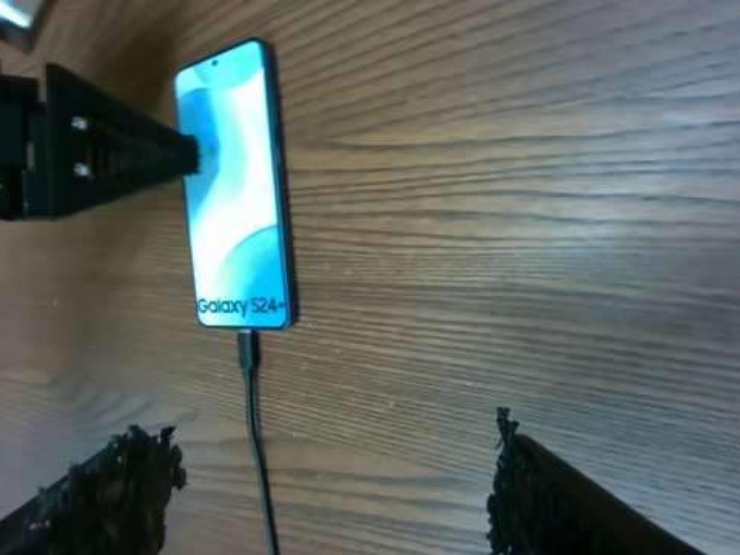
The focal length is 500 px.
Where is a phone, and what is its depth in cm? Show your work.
Pixel: (227, 84)
Endpoints: (222, 52), (247, 327)
Apparent span = sqrt((247 - 222)^2 + (327 - 52)^2) = 276 px
Physical span ≈ 15.5 cm
Depth = focal length * physical span / apparent span = 500 * 15.5 / 276 = 28.1 cm
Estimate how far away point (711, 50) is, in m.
0.170
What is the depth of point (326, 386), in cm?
27.2
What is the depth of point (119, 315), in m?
0.371
